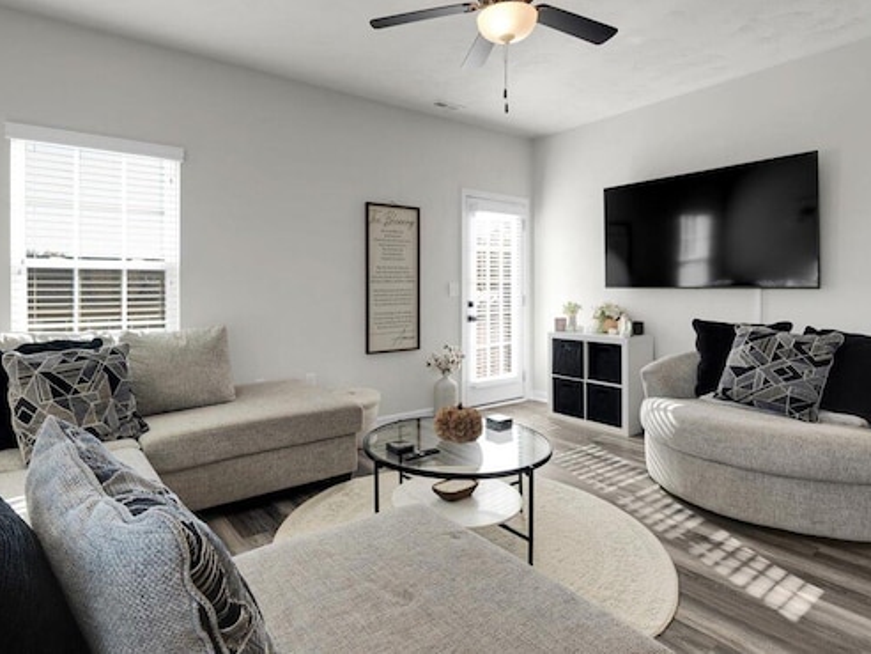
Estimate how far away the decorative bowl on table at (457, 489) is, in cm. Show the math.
Endpoints: (431, 487), (476, 487)
Actual span ~ 19.7 cm
Apparent span = 476 - 431 = 45 px
Focal length ~ 540 px
Distance = focal length * actual span / apparent span = 540 * 19.7 / 45 = 236.4 cm
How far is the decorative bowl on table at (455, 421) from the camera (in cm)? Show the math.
Endpoints: (433, 425), (483, 425)
Actual span ~ 23.8 cm
Apparent span = 483 - 433 = 50 px
Distance = focal length * actual span / apparent span = 540 * 23.8 / 50 = 257.0 cm
